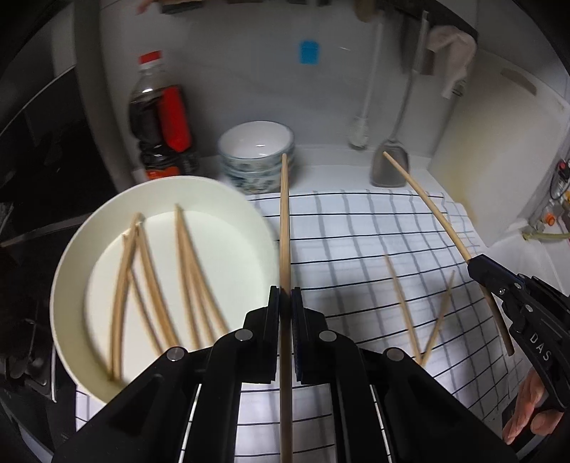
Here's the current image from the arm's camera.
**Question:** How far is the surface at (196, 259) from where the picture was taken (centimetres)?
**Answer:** 25.7 cm.

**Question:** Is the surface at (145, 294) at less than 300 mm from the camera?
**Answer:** Yes.

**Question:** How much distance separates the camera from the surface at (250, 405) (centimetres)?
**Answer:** 17.5 cm.

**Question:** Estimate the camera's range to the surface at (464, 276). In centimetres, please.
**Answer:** 28.0 cm.

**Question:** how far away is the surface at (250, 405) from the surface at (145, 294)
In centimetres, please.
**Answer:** 17.4 cm.

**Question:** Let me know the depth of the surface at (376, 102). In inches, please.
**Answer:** 13.6 in.

